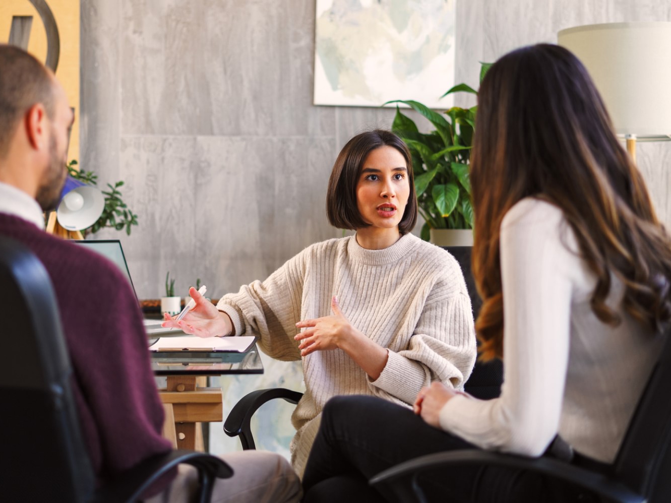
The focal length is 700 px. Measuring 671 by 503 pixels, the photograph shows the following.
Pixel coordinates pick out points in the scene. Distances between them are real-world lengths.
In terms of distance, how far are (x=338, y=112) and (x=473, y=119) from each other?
0.77 metres

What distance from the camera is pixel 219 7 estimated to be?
11.8ft

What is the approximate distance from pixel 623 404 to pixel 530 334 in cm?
26

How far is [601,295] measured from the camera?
113 cm

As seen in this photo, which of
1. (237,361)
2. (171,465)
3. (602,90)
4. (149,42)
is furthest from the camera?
(149,42)

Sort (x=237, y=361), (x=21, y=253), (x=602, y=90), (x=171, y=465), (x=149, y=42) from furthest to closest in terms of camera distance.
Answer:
(x=149, y=42) → (x=602, y=90) → (x=237, y=361) → (x=171, y=465) → (x=21, y=253)

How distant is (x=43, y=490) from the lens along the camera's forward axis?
37.9 inches

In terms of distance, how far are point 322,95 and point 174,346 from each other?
7.06 ft

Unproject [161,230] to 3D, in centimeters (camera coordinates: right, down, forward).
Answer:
(-91, -11, 362)

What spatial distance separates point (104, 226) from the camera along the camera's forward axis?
10.7 ft

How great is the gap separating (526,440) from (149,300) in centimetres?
272

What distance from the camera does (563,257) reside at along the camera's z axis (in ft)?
3.66

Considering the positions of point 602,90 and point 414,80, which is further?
point 414,80

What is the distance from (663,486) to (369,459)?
511 millimetres

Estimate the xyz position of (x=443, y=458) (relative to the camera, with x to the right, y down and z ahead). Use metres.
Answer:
(0.17, 0.33, 1.11)

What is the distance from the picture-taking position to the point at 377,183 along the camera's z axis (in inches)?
85.3

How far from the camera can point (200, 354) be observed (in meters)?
1.78

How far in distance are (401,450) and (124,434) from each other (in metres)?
0.50

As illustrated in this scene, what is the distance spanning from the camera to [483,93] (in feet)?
4.21

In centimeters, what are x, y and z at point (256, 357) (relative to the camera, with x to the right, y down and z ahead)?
(-20, 27, 179)

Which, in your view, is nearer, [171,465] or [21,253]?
[21,253]

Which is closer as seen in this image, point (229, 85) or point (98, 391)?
point (98, 391)

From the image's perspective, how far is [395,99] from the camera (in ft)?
12.1
